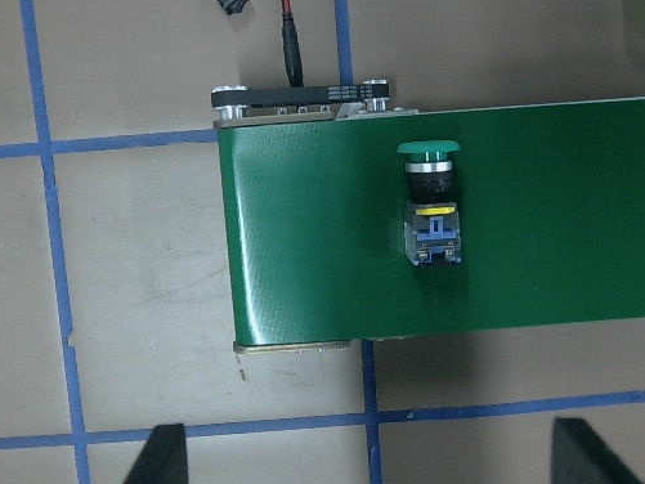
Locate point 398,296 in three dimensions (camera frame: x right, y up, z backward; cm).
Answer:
(5.1, -3.7, -40.6)

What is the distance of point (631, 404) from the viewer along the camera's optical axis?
1.619 feet

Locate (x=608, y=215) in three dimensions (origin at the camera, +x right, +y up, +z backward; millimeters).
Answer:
(192, 18, -403)

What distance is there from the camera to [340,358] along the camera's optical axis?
1.594 ft

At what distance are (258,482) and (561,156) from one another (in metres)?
0.348

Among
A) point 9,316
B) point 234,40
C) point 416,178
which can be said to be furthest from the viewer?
point 9,316

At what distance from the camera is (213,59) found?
0.452m

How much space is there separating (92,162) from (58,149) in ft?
0.090

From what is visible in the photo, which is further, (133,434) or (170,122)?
(133,434)

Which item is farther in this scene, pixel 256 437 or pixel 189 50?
pixel 256 437

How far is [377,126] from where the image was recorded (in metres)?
0.391

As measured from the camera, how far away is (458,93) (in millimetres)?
458

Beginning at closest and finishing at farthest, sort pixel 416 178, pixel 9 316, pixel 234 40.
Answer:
pixel 416 178
pixel 234 40
pixel 9 316

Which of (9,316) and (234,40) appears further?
(9,316)

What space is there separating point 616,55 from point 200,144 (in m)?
0.328

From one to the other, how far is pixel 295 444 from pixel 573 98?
1.160ft

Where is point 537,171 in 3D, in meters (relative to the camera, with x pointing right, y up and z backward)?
(0.143, 0.047, -0.398)

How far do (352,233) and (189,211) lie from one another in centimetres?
14.2

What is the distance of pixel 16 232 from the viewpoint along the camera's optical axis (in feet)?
1.541

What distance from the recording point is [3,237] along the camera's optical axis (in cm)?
47.0

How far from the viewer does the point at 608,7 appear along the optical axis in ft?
1.479

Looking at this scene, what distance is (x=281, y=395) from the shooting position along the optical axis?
0.490 meters

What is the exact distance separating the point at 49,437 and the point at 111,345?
0.094m
